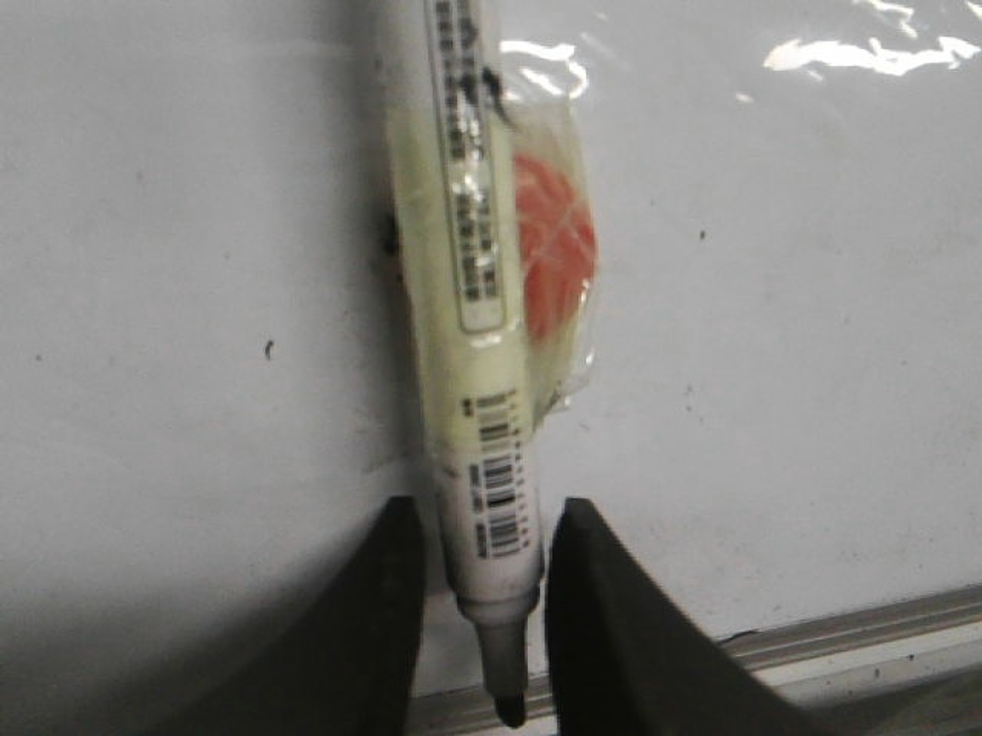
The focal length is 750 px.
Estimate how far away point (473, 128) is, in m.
0.09
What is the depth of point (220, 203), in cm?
10.8
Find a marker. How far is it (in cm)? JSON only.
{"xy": [445, 121], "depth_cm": 9.1}
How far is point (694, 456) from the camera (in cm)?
14.1
